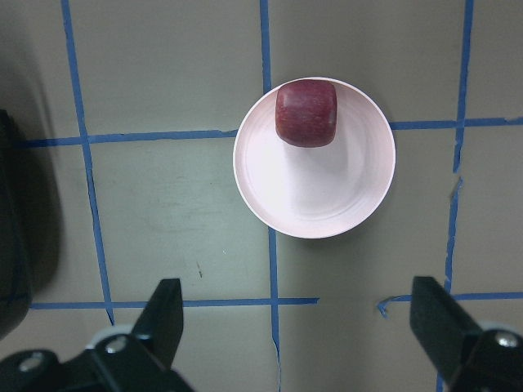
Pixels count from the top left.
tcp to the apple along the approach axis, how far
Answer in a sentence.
Measured along the approach axis, the fingertips are short of the apple by 10.3 in.
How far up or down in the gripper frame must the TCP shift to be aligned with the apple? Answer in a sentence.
Relative to where the jaws point in the wrist view, the apple is 3.3 in up.
